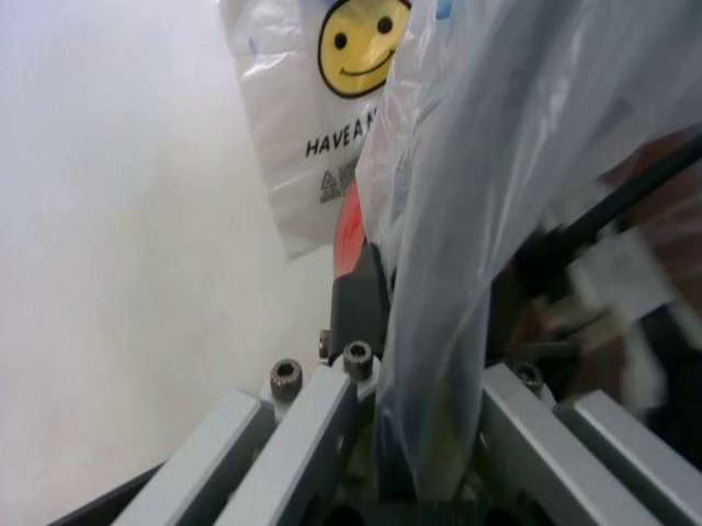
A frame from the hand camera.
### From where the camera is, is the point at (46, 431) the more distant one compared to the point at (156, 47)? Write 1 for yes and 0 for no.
1

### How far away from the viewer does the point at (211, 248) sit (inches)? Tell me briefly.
The point at (211, 248) is at a depth of 18.6 inches.

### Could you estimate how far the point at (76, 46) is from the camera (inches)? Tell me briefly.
The camera depth at the point at (76, 46) is 14.0 inches.

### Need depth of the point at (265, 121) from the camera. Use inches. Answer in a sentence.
From where the picture was taken, the point at (265, 121) is about 16.9 inches away.

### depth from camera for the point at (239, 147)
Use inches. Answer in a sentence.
Seen from the camera, the point at (239, 147) lies at a depth of 17.1 inches.

